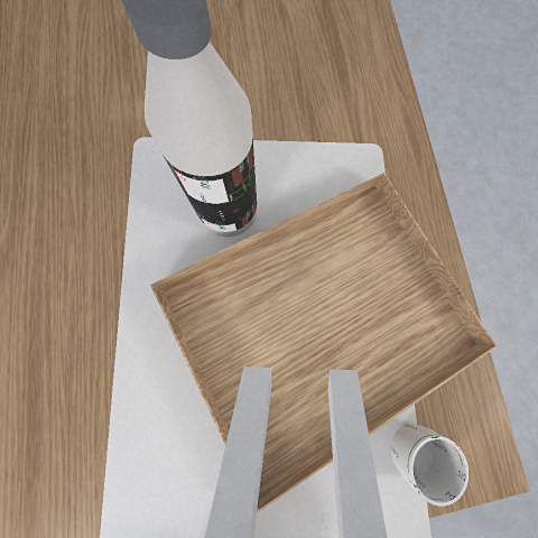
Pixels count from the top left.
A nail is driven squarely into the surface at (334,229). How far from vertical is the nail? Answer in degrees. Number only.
0
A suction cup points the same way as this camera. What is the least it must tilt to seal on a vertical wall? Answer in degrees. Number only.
77
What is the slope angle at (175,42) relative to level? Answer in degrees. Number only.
90
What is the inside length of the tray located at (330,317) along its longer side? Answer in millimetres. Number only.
244
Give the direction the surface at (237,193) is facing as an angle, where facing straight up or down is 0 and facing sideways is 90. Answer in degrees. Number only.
90
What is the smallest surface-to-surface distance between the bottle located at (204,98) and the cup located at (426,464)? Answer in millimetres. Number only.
235
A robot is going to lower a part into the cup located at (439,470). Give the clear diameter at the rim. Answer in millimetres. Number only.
43
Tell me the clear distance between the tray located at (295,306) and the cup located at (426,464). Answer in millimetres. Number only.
19
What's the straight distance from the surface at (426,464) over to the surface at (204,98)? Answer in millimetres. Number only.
326
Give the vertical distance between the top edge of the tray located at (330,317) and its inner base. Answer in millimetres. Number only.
23
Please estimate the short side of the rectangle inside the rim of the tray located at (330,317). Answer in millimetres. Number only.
194
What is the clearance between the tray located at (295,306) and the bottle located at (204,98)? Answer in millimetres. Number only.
15
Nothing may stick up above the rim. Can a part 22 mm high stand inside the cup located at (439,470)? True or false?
true
